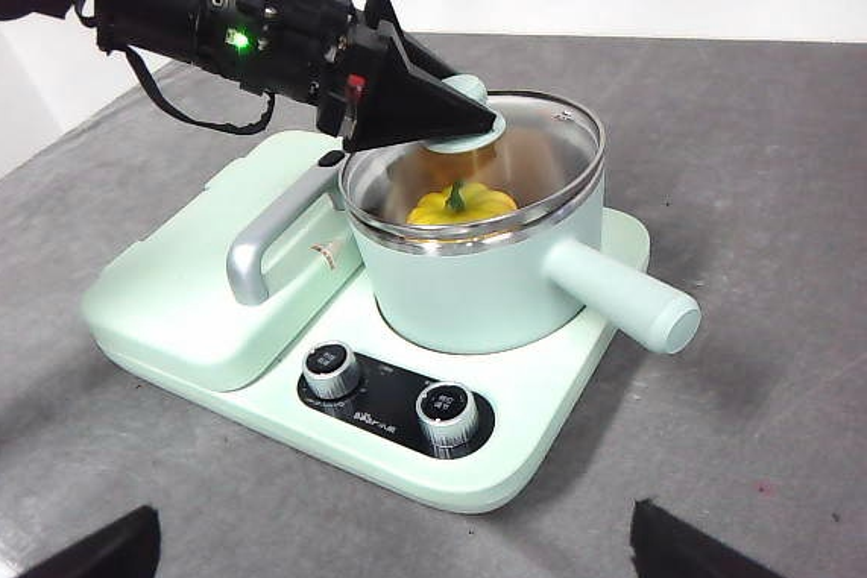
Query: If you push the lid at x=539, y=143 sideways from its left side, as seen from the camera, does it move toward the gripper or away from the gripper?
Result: Away from the gripper
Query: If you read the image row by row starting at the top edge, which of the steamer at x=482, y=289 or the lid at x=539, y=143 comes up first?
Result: The lid
